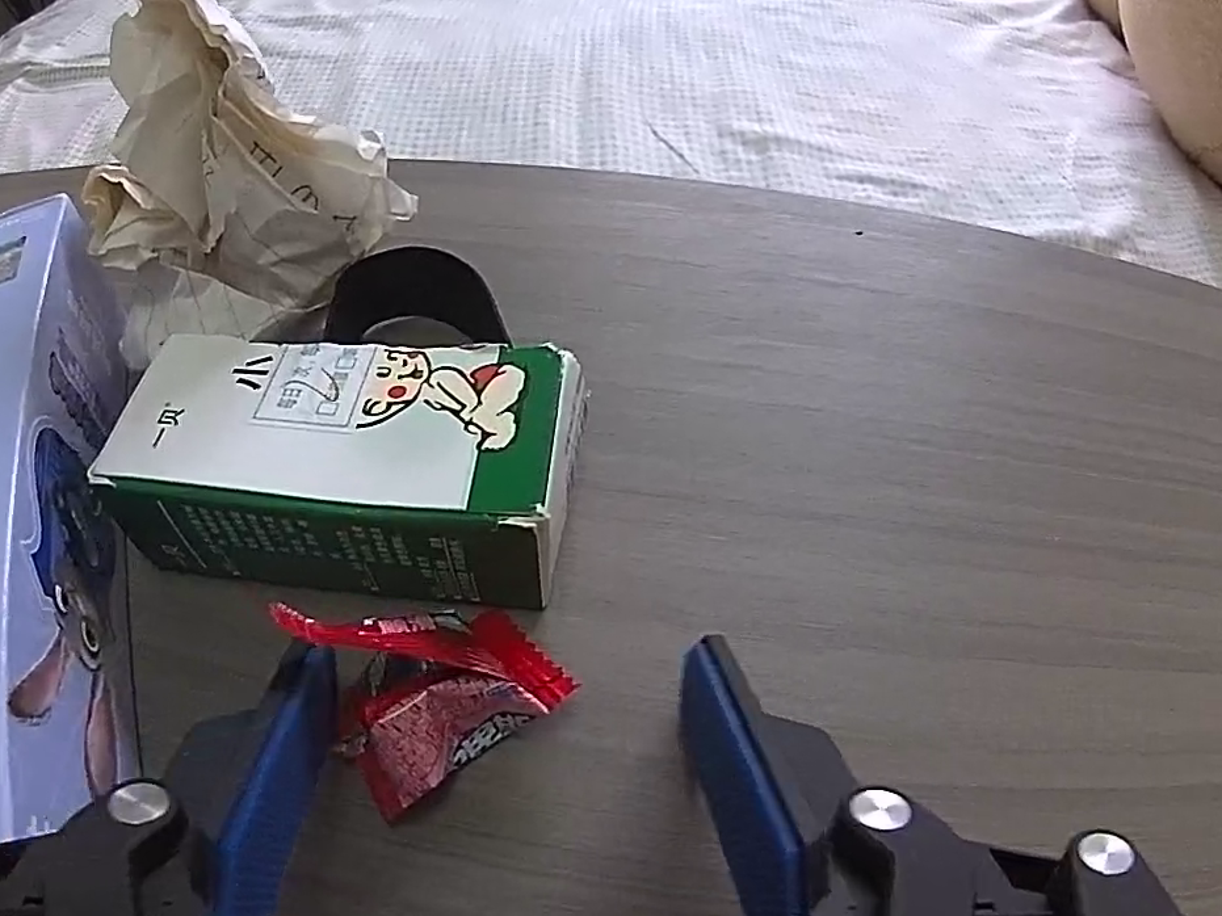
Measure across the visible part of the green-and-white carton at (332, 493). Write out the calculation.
Real size ~ 4.2 cm
Edges: (325, 587), (344, 346)
Apparent size = sqrt((344 - 325)**2 + (587 - 346)**2) = 242 px
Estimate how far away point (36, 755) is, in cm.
8.9
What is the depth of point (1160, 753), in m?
0.105
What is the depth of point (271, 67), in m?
0.470
